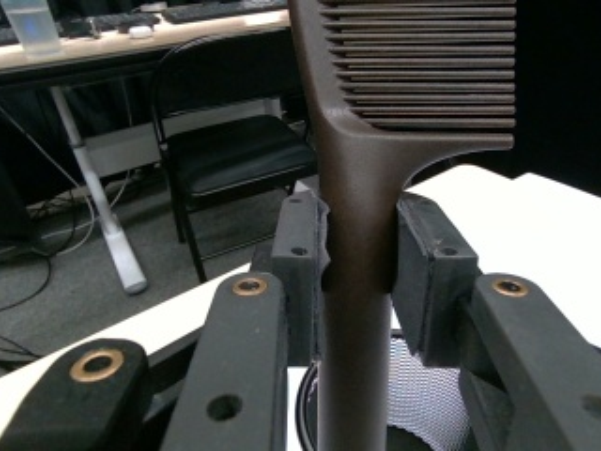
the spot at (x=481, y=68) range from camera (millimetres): 82
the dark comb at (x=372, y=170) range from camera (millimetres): 86
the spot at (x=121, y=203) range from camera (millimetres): 1838
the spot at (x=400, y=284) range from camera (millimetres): 89
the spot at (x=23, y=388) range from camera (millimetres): 354
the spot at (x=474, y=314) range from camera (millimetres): 69
